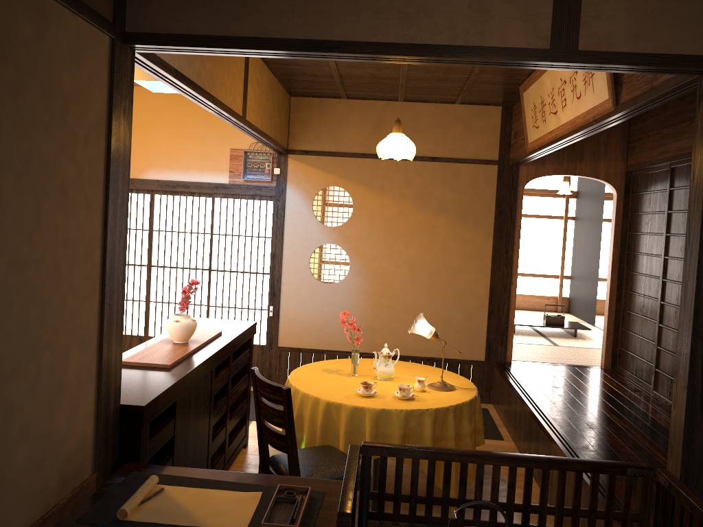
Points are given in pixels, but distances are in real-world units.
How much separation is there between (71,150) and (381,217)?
4.35 metres

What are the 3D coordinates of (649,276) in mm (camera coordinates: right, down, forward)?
(2697, 274, 5502)

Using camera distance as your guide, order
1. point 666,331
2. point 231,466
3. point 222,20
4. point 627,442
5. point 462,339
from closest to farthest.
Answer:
point 222,20
point 627,442
point 231,466
point 666,331
point 462,339

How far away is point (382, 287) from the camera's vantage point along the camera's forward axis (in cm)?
627

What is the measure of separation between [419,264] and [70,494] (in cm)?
445

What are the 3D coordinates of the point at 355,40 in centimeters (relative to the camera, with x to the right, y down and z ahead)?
(1, -79, 235)

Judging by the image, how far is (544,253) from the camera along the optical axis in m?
14.5

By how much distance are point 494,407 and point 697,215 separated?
4.17 metres

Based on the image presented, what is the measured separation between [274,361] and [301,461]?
3.11m

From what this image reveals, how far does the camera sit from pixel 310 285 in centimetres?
632

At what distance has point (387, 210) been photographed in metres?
6.24

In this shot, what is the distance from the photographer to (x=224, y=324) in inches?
179

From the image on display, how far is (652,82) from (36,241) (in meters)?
2.65

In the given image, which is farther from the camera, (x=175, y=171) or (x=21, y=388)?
(x=175, y=171)

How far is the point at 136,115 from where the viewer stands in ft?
20.9

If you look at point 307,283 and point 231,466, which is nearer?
point 231,466

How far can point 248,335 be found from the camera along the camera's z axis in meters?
4.48

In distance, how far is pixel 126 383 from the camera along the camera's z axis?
2867mm

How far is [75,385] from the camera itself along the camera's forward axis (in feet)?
7.25

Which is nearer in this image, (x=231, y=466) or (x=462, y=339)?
(x=231, y=466)

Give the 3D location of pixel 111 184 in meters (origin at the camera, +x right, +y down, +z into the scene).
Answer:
(-0.93, -0.24, 2.36)

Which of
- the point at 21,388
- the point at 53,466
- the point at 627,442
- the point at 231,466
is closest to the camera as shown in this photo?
the point at 21,388

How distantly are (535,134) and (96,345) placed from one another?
149 inches
